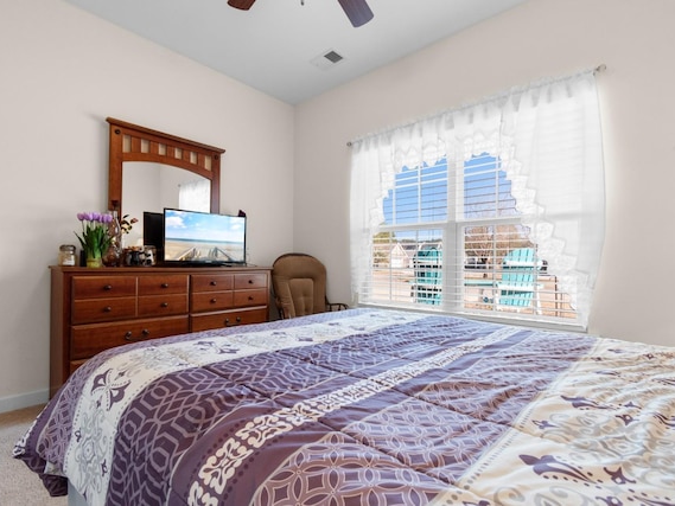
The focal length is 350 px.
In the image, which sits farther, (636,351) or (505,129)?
(505,129)

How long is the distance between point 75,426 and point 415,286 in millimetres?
2618

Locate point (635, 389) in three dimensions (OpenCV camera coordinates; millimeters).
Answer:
(794, 363, 915)

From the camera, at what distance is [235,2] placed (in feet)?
6.93

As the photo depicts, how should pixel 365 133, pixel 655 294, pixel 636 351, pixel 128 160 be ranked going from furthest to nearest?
pixel 365 133 → pixel 128 160 → pixel 655 294 → pixel 636 351

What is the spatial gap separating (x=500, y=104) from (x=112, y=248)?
10.2 ft

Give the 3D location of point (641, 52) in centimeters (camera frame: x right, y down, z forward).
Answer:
(187, -124, 211)

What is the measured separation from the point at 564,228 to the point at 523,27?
1527 millimetres

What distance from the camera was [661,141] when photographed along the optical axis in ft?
6.73

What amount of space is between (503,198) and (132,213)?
9.84 feet

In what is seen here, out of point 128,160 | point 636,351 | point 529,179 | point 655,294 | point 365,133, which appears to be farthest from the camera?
point 365,133

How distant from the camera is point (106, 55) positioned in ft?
9.10

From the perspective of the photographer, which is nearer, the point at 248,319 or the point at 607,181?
the point at 607,181

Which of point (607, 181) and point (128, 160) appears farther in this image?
point (128, 160)

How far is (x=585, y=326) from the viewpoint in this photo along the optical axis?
2.26m

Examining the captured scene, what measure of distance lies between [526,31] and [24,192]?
148 inches

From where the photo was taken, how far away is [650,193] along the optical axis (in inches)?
81.9

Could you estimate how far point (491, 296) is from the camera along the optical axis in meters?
2.73

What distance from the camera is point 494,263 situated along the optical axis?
2.73 m

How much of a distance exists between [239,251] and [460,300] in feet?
6.80

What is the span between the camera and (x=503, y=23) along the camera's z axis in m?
2.64

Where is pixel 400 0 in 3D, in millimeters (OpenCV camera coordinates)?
(455, -1823, 2492)

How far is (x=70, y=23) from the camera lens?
2602 mm
